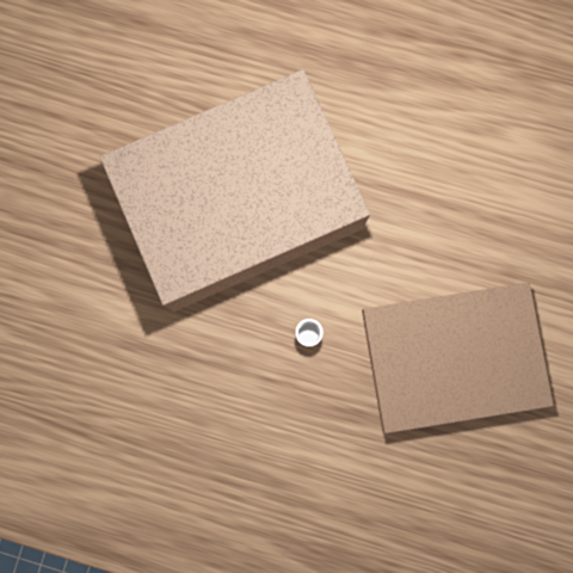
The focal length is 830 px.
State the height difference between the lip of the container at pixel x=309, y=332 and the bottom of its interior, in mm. 32
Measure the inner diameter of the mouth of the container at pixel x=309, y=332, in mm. 28
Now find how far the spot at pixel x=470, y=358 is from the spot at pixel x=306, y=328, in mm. 203
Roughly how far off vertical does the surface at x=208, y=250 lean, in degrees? 90
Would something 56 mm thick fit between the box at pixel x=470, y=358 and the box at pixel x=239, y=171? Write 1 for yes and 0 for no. 1
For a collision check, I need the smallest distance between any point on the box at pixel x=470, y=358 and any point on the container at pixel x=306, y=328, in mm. 54
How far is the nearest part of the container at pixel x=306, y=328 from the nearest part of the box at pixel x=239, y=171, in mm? 77
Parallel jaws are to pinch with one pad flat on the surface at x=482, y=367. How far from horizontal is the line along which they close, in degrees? 90
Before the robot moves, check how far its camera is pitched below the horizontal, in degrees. 84
